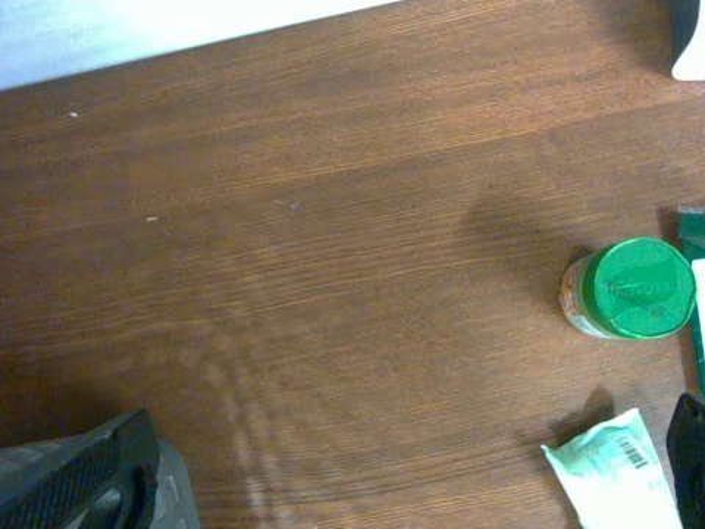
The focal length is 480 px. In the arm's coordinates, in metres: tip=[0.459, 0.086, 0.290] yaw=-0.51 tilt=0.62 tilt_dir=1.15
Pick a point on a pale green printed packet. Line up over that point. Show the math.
Pale green printed packet: at (607, 463)
Spot straight below the gripper: (422, 366)
Error right in the picture ≈ 0.133 m
Error up in the picture ≈ -0.066 m
Picture right, in the arm's axes = (cos(yaw), sin(yaw)) = (cos(-0.51), sin(-0.51)) = (0.873, -0.488)
Picture up, in the arm's axes = (-sin(yaw), cos(yaw)) = (0.488, 0.873)
Move = error right · picture right + error up · picture up = 0.133 · (0.873, -0.488) + (-0.066) · (0.488, 0.873) = (0.084, -0.123) m
Target = tip + move = (0.459, 0.086) + (0.084, -0.123) = (0.543, -0.037) m
Distance to move = √(0.084² + (-0.123)²) = 0.149 m
Lined up to begin with (within 0.02 m)? 0.149 ≥ 0.02, so no
